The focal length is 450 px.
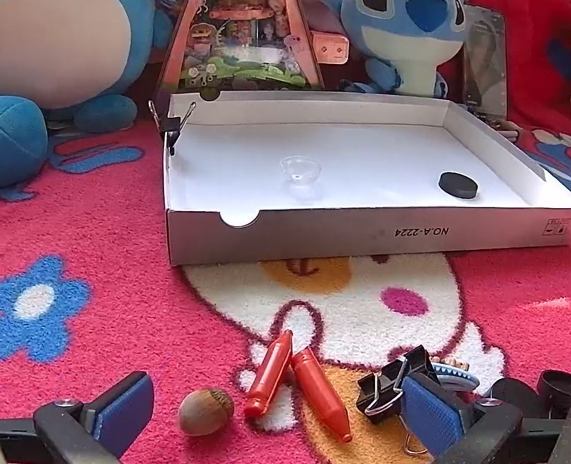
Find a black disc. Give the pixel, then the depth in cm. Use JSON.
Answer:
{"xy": [458, 184], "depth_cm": 34.8}

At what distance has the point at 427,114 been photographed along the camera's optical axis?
46.9 centimetres

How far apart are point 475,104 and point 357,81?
0.592ft

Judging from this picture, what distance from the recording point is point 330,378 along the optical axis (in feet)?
0.622

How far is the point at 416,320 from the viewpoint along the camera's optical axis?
0.224 metres

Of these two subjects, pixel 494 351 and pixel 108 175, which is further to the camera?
pixel 108 175

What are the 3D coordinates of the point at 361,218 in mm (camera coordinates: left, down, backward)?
(-42, -8, -248)

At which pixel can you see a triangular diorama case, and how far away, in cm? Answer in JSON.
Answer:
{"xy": [247, 9], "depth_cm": 41.1}

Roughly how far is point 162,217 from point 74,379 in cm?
13.4

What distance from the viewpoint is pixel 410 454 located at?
6.24 inches

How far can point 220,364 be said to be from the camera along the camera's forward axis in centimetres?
19.2

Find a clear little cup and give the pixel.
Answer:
[299,171]

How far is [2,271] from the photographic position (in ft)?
0.739

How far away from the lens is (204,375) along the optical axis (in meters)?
0.187

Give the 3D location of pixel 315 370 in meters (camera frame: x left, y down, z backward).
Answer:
(-0.012, 0.057, -0.180)

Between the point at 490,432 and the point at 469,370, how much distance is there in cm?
13.0

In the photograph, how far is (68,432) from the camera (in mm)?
77

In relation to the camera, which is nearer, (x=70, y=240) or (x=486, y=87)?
(x=70, y=240)

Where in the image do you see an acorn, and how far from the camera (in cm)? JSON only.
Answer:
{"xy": [206, 411], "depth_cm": 15.6}

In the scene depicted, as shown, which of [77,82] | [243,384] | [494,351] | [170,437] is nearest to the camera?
[170,437]

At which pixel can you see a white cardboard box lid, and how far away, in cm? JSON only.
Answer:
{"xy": [362, 245], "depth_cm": 26.0}

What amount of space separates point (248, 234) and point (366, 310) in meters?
0.074

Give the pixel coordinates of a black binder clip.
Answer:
[392,384]
